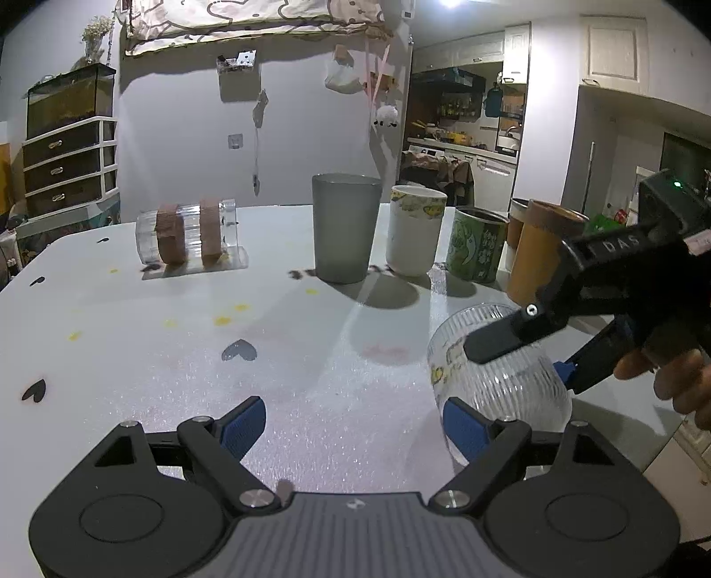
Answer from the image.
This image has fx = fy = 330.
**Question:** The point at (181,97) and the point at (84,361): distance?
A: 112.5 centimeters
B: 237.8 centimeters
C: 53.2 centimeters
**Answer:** A

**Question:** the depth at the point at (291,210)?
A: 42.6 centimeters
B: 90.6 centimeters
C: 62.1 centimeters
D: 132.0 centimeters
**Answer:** C

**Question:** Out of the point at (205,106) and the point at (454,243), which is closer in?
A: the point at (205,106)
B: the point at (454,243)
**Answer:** B

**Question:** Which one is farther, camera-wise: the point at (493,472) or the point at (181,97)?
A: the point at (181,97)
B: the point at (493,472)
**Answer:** A

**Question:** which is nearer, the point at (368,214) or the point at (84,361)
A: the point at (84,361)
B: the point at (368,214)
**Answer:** A

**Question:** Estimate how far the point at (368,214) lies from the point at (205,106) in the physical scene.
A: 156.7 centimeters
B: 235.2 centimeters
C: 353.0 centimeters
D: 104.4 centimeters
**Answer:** D

